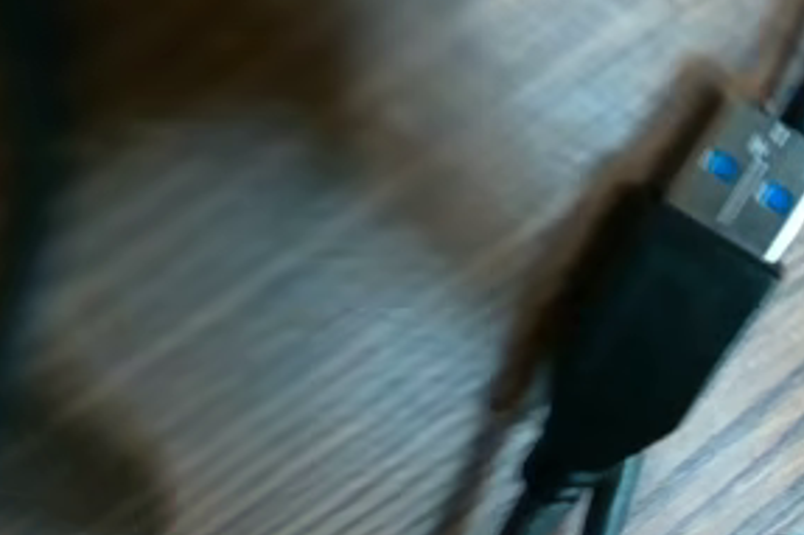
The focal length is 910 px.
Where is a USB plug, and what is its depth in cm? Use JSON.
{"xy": [668, 289], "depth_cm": 9.4}
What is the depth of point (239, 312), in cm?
8.7
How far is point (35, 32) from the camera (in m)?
0.068
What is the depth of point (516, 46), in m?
0.082
